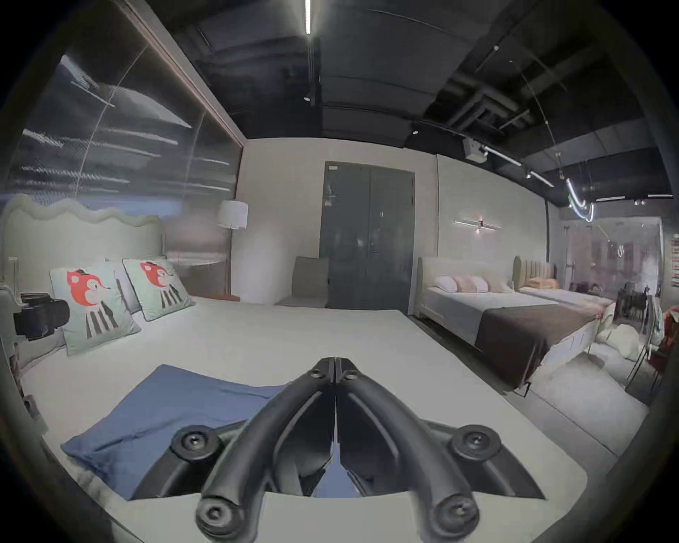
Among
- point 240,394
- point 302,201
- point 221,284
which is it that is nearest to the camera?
point 240,394

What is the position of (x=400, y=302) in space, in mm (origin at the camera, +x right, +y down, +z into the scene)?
(959, 477, 3068)

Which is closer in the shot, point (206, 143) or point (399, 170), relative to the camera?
point (206, 143)

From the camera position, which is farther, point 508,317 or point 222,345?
point 508,317

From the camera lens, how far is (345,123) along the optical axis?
237.5 centimetres

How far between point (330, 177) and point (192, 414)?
3.089 metres

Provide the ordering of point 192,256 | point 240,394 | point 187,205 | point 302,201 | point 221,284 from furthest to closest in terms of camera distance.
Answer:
point 302,201 > point 221,284 > point 192,256 > point 187,205 > point 240,394

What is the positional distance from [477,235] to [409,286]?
162.5 centimetres

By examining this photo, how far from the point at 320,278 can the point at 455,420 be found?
69.78 inches

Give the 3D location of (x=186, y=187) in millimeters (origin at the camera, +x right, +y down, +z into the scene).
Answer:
(-1587, -878, 1564)

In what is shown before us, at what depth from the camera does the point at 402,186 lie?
289.5 cm

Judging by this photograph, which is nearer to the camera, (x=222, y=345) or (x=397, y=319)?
(x=222, y=345)

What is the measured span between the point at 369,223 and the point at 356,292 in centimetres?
105.1

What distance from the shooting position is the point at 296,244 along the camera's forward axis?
112.70 inches

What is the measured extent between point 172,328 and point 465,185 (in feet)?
13.760

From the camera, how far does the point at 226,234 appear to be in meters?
2.573

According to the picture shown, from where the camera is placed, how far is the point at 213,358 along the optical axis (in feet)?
1.878

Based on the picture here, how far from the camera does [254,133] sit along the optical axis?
2.678m

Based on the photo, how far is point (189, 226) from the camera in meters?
1.740

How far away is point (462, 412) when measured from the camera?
0.380 metres

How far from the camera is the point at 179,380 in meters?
0.403

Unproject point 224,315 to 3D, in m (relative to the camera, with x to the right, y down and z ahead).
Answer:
(-0.660, 0.248, 1.017)

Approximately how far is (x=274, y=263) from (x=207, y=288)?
1041 mm
